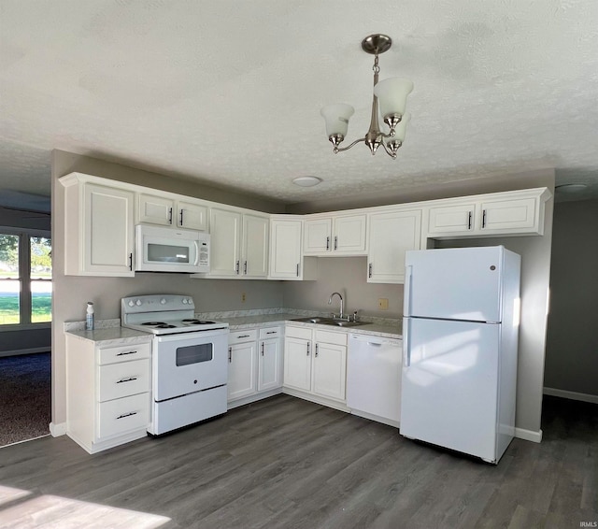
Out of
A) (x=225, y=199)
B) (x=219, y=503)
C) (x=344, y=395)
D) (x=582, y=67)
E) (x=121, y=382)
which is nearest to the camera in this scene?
(x=582, y=67)

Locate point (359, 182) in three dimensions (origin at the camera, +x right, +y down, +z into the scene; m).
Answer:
(0.65, -0.88, 4.01)

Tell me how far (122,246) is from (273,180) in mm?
1645

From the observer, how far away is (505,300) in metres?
2.90

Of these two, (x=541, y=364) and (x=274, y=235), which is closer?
(x=541, y=364)

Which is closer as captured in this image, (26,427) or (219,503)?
(219,503)

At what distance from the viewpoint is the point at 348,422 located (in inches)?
143

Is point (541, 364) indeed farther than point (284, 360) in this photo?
No

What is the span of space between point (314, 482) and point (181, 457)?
1.04 metres

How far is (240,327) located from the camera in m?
3.93

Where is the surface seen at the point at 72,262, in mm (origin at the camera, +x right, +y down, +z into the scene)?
(-1880, -19, 3100)

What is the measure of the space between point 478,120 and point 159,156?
2512 mm

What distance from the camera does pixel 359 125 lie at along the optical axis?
2.44 meters

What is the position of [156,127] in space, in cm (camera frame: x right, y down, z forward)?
(-98, -94, 258)

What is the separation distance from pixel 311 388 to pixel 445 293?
190 cm

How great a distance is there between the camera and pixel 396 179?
12.7 feet

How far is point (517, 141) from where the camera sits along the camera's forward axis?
2.69 metres

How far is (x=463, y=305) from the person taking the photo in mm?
2924

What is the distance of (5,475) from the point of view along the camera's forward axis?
254 centimetres

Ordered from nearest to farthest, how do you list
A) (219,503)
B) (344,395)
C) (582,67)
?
(582,67) → (219,503) → (344,395)

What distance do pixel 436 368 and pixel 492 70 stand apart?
217cm

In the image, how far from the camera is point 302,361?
421 centimetres

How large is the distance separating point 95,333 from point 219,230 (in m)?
1.57
